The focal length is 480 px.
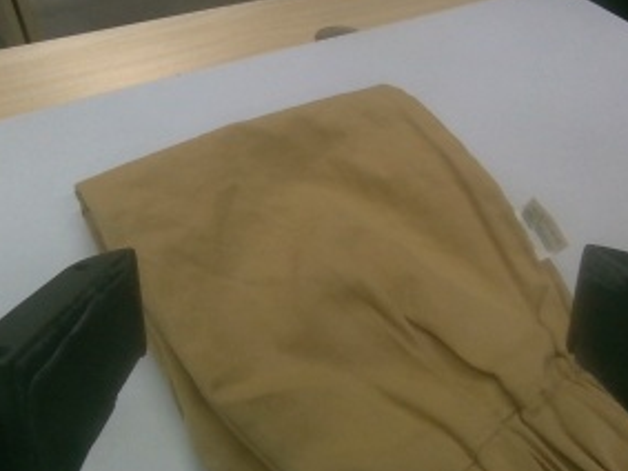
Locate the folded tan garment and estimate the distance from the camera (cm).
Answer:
(358, 303), 18.1 cm

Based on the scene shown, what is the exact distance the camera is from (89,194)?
195mm

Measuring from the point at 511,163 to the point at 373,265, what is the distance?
14.1 centimetres

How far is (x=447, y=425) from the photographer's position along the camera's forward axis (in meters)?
0.145

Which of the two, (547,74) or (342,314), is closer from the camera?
(342,314)

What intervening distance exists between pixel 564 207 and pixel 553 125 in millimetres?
75

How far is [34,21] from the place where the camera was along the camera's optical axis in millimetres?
1242

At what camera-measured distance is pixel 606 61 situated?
38.0 cm

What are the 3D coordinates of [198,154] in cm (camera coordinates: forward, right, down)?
(22.3, -5.3, -3.7)

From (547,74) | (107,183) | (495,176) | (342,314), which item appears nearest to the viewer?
(342,314)

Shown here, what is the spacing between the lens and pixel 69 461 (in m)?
0.067

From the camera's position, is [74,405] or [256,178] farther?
[256,178]

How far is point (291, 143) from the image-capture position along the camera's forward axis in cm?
24.1

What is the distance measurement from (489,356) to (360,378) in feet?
0.144

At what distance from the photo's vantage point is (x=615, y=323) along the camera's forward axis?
0.267 ft

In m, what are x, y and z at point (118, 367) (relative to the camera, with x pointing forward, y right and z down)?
(0.080, -0.033, 0.022)

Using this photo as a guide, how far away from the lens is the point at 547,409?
14.9 cm

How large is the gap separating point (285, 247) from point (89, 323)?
0.428ft
